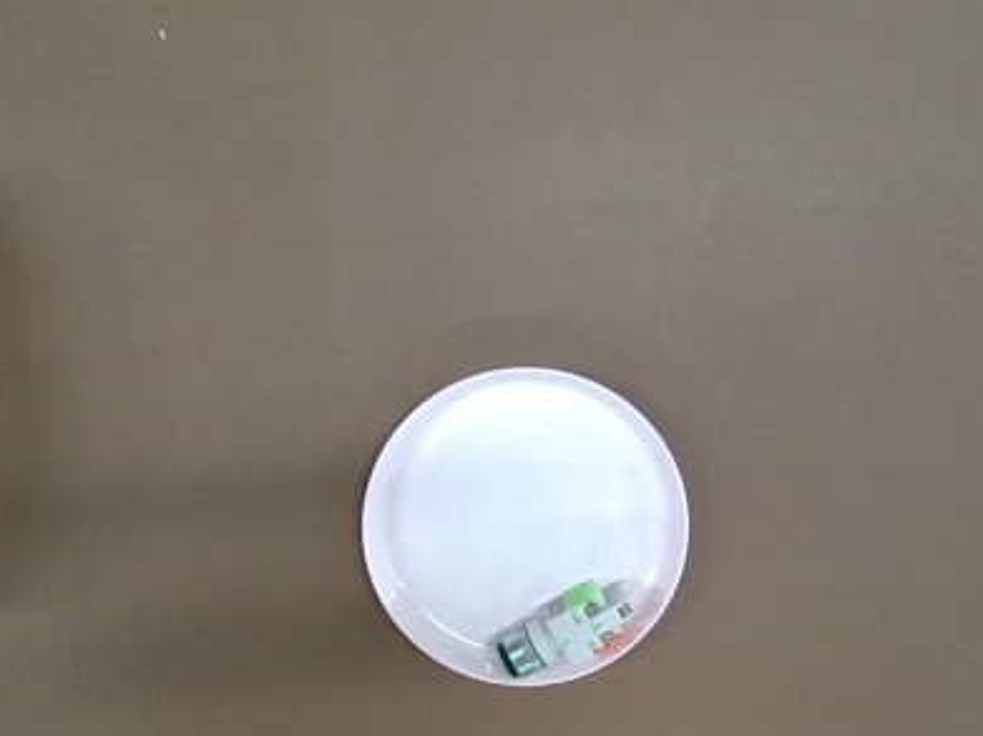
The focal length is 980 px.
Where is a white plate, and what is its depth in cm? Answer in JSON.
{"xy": [496, 483], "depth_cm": 56.1}
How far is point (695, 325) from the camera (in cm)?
54.5
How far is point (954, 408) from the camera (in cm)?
55.1
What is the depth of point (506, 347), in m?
0.550
